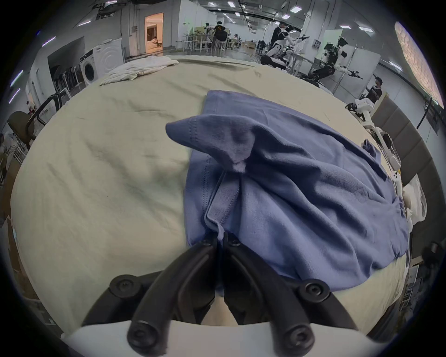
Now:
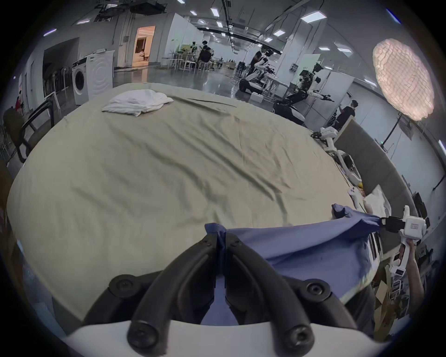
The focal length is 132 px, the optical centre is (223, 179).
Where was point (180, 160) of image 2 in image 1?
[168, 107]
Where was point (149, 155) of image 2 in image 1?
[128, 109]
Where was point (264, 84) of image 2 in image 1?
[287, 61]
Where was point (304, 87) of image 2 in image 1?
[330, 62]
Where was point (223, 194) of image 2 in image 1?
hidden
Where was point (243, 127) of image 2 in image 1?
[266, 81]
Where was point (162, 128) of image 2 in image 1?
[156, 82]
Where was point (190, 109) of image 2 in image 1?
[198, 66]
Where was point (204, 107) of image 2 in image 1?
[215, 64]
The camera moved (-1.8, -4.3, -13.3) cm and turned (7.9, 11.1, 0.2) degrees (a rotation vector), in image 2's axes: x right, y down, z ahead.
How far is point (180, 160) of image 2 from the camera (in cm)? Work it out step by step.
Match in image 1: (168, 107)
Lens distortion: too large to triangulate
Depth by eye ≈ 30.4 cm
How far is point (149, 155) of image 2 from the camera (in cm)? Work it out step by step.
Match in image 1: (128, 109)
Lens distortion: too large to triangulate
Depth by eye ≈ 28.4 cm
